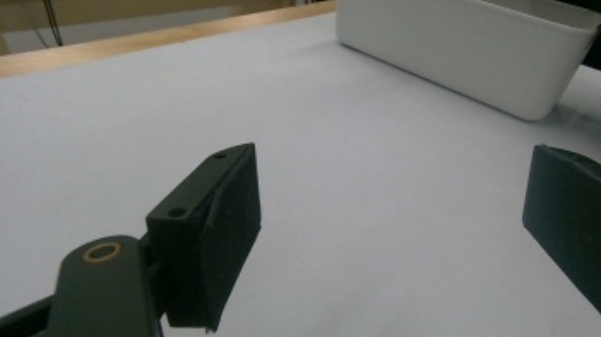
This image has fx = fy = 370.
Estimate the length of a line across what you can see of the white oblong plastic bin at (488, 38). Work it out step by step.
Actual size ≈ 25.9 cm
Edge pixels: (338, 5), (576, 69)
Size in the image = √((576 − 338)² + (69 − 5)²) = 246 px
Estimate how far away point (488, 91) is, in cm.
36.7
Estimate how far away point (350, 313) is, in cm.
18.3
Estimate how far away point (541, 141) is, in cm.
33.8
